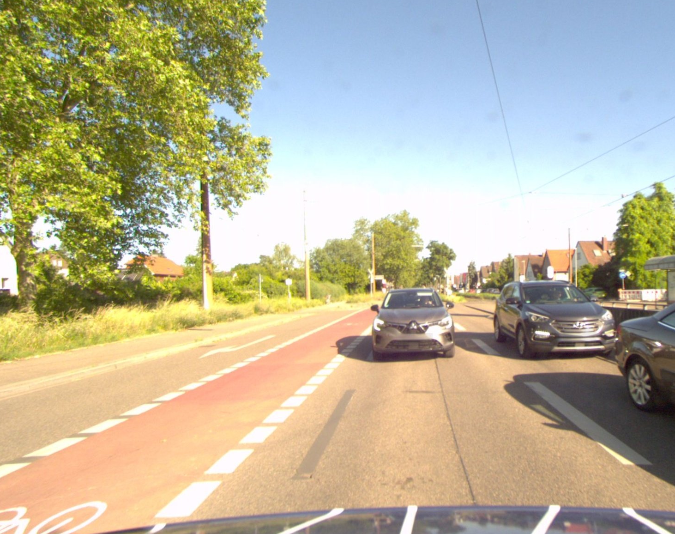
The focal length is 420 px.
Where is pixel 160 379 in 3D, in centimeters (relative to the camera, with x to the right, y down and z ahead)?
(-347, 234, 922)

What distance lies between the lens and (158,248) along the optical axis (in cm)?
1959

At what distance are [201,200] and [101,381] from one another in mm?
15128

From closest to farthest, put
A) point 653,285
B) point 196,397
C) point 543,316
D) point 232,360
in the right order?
point 196,397 < point 543,316 < point 232,360 < point 653,285

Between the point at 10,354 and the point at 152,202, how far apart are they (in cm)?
900

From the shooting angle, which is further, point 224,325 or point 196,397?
point 224,325

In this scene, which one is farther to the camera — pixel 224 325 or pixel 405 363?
pixel 224 325

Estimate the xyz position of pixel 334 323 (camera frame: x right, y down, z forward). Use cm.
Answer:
(0, 285, 2111)

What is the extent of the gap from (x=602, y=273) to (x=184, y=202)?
48.7 m

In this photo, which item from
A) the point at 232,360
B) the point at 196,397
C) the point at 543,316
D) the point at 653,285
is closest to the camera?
the point at 196,397

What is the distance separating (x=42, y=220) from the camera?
12162mm

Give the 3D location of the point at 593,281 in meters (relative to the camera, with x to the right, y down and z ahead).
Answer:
(33.50, 1.72, 49.72)

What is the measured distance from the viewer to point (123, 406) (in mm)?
7213

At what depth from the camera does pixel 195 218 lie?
2041cm

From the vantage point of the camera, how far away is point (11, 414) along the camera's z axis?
7249 mm

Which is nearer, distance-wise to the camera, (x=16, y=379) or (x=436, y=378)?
(x=436, y=378)

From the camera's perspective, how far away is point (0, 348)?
10995 millimetres

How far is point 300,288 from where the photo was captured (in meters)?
44.5

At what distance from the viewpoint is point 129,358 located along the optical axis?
38.7 feet

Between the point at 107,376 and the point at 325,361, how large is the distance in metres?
4.61

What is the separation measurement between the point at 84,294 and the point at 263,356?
908 cm

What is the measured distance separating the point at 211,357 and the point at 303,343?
294 cm

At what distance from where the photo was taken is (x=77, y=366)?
1076cm
